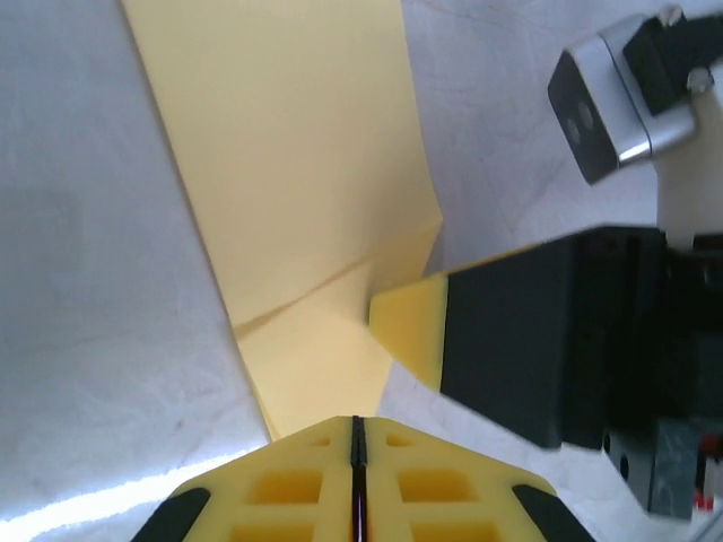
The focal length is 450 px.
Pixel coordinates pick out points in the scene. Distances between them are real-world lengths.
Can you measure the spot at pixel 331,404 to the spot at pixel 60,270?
I'd say 96 millimeters.
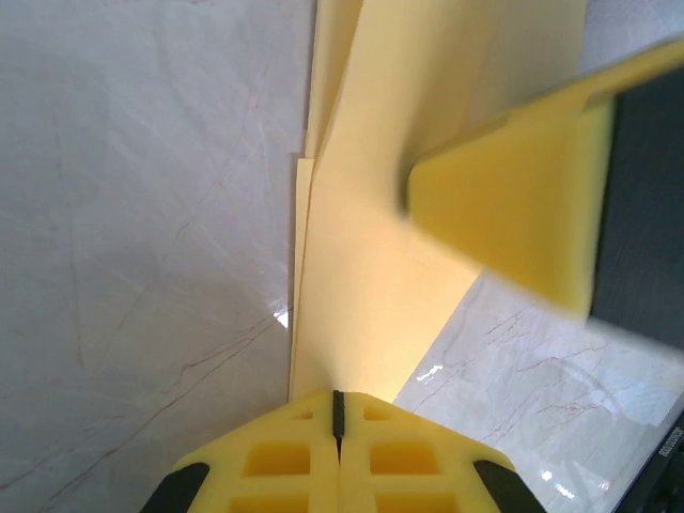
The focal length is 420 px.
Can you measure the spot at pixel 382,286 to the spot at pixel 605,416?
I'd say 216 millimeters.
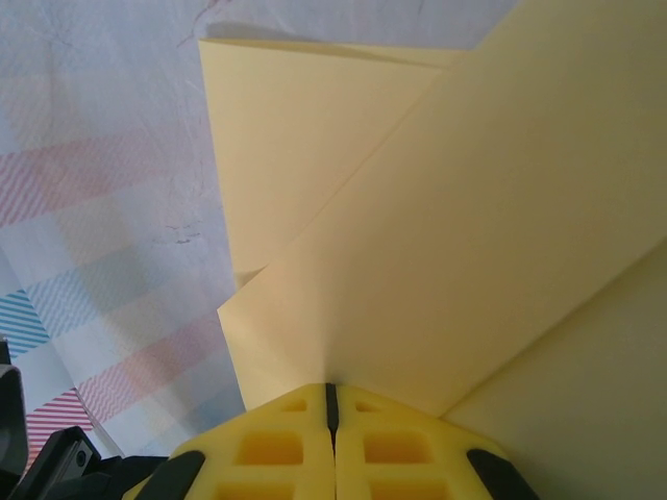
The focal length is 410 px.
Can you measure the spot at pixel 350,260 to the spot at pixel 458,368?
I'd say 25 millimeters.
